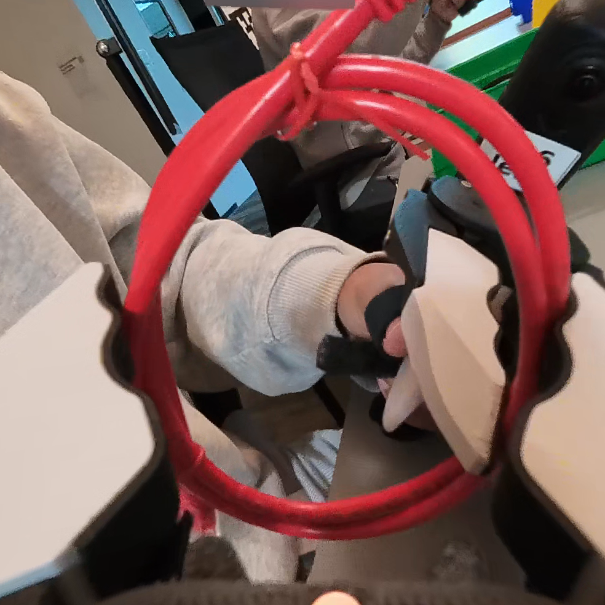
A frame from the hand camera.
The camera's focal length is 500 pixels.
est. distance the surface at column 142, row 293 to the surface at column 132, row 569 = 2 inches.
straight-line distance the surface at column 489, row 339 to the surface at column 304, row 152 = 43 inches.
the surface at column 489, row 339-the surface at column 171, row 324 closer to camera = The surface at column 489, row 339.
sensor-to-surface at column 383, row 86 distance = 4 inches.
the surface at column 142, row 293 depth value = 4 inches.
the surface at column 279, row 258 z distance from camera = 13 inches.
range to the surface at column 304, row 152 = 46 inches.
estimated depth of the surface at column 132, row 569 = 3 inches.
